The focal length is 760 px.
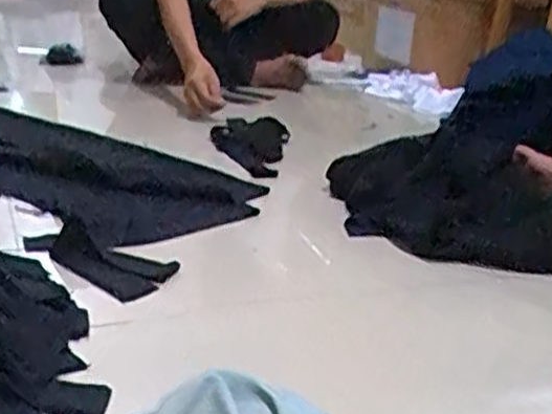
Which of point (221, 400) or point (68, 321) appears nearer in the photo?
point (221, 400)

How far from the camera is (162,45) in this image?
225.8 centimetres

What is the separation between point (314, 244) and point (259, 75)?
684 mm

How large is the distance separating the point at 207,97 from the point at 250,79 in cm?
63.8

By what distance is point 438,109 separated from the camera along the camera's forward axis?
2303mm

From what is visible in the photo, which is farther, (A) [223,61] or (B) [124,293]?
(A) [223,61]

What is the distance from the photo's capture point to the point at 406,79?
2618 mm

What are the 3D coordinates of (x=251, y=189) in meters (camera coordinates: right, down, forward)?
(-0.042, -0.031, 1.324)

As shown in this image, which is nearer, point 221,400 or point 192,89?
point 221,400

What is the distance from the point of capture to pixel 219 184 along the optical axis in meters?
1.377

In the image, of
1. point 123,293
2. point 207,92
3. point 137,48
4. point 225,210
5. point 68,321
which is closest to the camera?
point 68,321

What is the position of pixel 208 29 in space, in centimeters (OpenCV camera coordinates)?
(-21.5, -56.7, 244.1)

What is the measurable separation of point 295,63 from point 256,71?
140 mm

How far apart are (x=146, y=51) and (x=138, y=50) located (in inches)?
1.89

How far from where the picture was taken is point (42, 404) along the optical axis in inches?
26.19

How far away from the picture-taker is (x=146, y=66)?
231.6cm

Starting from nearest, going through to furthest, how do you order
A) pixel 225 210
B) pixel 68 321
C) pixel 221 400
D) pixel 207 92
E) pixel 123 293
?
1. pixel 221 400
2. pixel 68 321
3. pixel 123 293
4. pixel 225 210
5. pixel 207 92

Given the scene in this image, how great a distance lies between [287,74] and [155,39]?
0.433m

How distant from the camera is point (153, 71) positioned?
228.7cm

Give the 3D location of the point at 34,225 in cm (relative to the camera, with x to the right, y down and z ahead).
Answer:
(-36.1, 2.8, 113.7)

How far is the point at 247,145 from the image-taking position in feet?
5.595

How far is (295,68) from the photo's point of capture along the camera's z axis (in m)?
2.452

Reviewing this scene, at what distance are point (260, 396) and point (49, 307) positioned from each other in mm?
426
